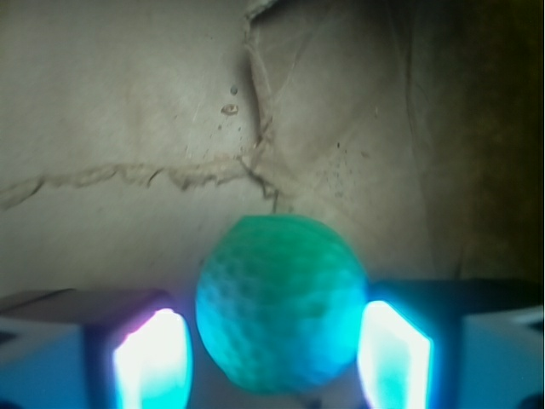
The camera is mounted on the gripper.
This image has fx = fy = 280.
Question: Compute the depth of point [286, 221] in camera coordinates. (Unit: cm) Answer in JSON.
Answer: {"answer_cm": 8.1}

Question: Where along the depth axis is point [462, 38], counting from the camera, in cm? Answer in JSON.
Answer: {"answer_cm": 7.9}

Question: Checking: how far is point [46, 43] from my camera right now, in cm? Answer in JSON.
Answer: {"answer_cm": 6.8}

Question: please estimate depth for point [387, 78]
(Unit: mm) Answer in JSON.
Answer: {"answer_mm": 87}

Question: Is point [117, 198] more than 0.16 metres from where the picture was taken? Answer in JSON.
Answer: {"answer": false}

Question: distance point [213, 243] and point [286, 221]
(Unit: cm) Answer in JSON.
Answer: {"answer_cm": 2.2}

